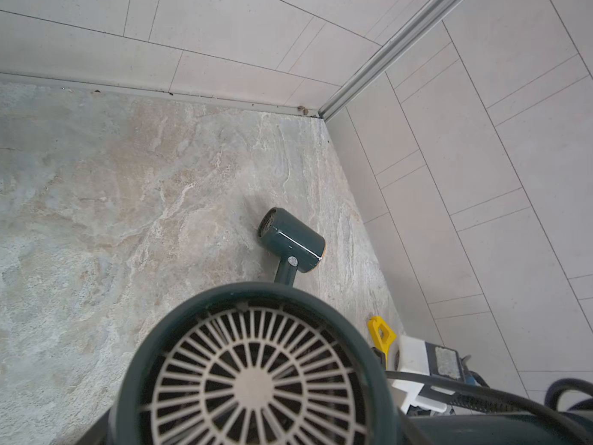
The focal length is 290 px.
Operator: In this photo, does the point at x=287, y=105 lie less than 2 m from the point the shot was taken from?
Robot: yes
Operator: need distance the point at x=566, y=163 to the point at x=9, y=219
Answer in metres.
Robot: around 0.865 m
Operator: Could you check if the point at x=232, y=33 is closer to the camera than 0.3 m?
Robot: no
Operator: How far does the point at x=9, y=219 lie from the point of view of this shot? Answer in metres.
Robot: around 0.291 m
Operator: Of the two, the point at x=33, y=57 and the point at x=364, y=243, which one is farther back?
Robot: the point at x=364, y=243
Operator: From the viewpoint of this shot, is the point at x=566, y=163 under 0.8 m away?
Robot: yes
Operator: what depth is the point at x=363, y=282 at
Answer in metres.
Robot: around 0.686 m
